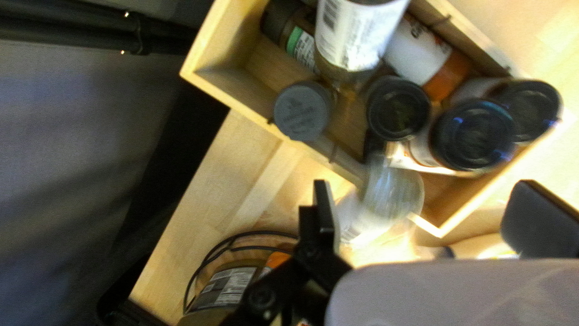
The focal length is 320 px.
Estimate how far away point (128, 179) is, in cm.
59.4
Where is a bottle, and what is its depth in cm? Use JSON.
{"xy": [356, 23], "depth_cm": 18.6}
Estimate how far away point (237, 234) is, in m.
0.41
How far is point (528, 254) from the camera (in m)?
0.13
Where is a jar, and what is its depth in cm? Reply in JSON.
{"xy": [529, 99], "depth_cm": 20.7}
